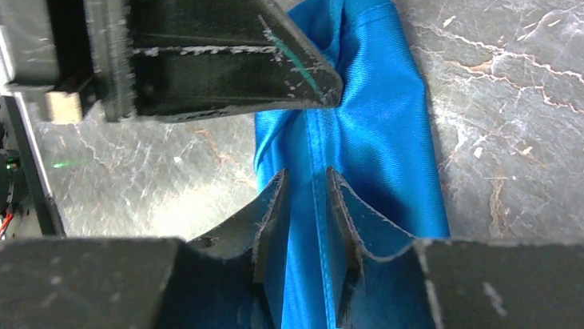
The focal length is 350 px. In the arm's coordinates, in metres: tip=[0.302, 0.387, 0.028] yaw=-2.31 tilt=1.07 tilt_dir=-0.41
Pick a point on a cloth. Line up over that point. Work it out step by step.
Cloth: pixel (366, 137)
Spot straight below the gripper: (317, 176)
Error right in the picture: about 0.024 m
Error up in the picture: about 0.017 m
Picture right, in the arm's axes = (cos(yaw), sin(yaw)) = (cos(-2.31), sin(-2.31)) = (-0.674, -0.739)
Picture up, in the arm's axes = (-sin(yaw), cos(yaw)) = (0.739, -0.674)
Move = error right * picture right + error up * picture up = 0.024 * (-0.674, -0.739) + 0.017 * (0.739, -0.674) = (-0.004, -0.029) m
New position = tip + move = (0.302, 0.387) + (-0.004, -0.029) = (0.298, 0.358) m
Length of the move = sqrt((-0.004)^2 + (-0.029)^2) = 0.029 m
Lined up already (within 0.02 m)? 0.029 >= 0.02, so no
